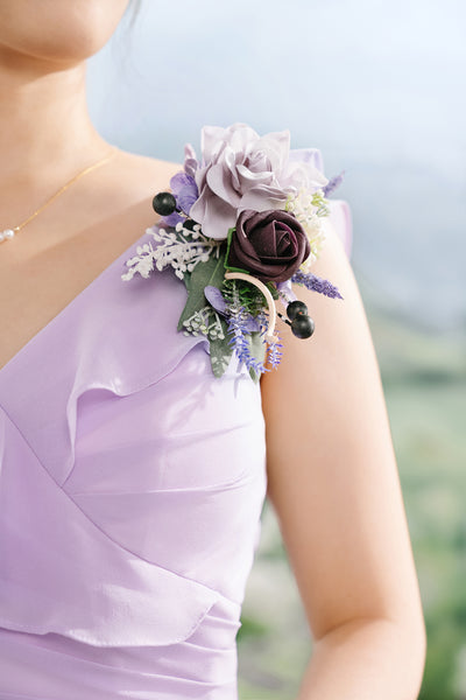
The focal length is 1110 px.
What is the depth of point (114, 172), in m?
0.80
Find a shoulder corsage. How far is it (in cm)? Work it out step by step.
Location: (242, 240)
Endpoints: (219, 376), (247, 126)
Span in the image = √((247 - 219)² + (376 - 126)²) = 252 px
True span ≈ 15.8 cm
Distance = focal length · true span / span in the image = 1110 · 15.8 / 252 = 69.6 cm
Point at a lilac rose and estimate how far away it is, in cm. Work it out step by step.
Location: (247, 174)
Endpoints: (197, 187), (319, 155)
Span in the image = √((319 - 197)² + (187 - 155)²) = 126 px
True span ≈ 8.0 cm
Distance = focal length · true span / span in the image = 1110 · 8.0 / 126 = 70.5 cm
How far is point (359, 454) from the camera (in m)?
0.69
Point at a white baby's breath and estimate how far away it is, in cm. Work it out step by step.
Location: (171, 251)
Endpoints: (126, 264), (220, 242)
Span in the image = √((220 - 126)² + (264 - 242)²) = 97 px
True span ≈ 6.2 cm
Distance = focal length · true span / span in the image = 1110 · 6.2 / 97 = 70.9 cm
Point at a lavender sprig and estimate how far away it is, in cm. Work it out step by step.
Location: (242, 341)
Endpoints: (234, 310), (258, 375)
Span in the image = √((258 - 234)² + (375 - 310)²) = 69 px
True span ≈ 4.1 cm
Distance = focal length · true span / span in the image = 1110 · 4.1 / 69 = 66.0 cm
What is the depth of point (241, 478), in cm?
67.9
